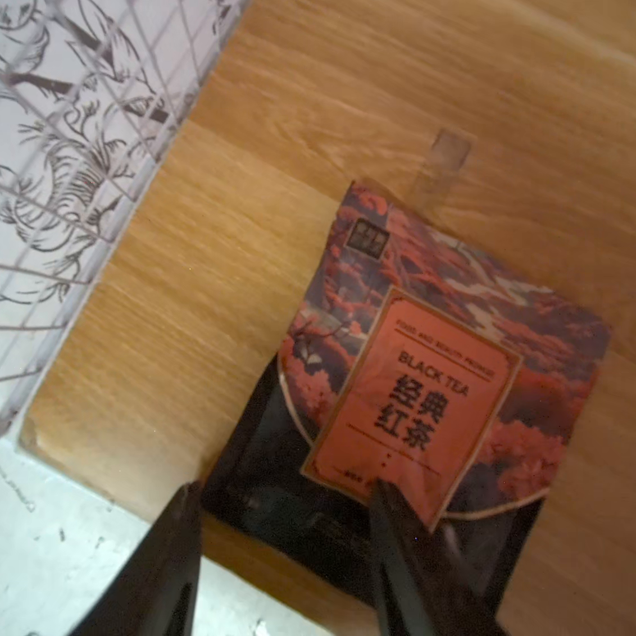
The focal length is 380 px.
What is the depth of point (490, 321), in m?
0.100
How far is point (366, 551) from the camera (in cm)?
9.5
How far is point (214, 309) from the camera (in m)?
0.101
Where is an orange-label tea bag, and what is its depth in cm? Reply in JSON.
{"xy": [426, 389], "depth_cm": 9.7}
